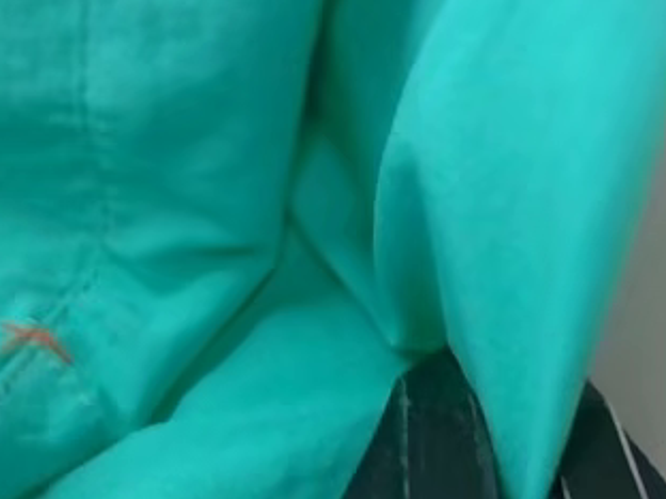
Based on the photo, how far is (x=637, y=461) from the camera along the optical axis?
0.215ft

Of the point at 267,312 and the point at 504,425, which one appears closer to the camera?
the point at 504,425

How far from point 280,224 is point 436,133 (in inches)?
1.19

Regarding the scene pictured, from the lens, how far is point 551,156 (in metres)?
0.072

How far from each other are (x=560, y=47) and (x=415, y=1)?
2.1 cm

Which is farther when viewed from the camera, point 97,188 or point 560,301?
point 97,188

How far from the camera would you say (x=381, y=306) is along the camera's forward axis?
93 millimetres

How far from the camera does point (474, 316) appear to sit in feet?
0.245

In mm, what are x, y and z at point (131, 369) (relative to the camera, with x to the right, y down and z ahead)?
(-23, 14, 98)

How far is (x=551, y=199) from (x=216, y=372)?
47 mm

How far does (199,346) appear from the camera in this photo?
0.100m

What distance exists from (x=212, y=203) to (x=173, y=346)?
17 millimetres

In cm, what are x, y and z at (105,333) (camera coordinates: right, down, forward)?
(-2.7, 1.0, 10.0)

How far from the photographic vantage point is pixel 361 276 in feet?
0.322

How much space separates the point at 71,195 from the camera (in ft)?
0.323

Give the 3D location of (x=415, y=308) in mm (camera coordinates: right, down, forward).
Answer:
(9, 6, 88)

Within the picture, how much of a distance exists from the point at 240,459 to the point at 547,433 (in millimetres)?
33

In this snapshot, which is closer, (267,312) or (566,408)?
(566,408)

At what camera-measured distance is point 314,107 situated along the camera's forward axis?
0.101m

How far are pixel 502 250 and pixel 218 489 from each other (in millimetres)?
36

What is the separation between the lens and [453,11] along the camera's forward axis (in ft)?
0.267
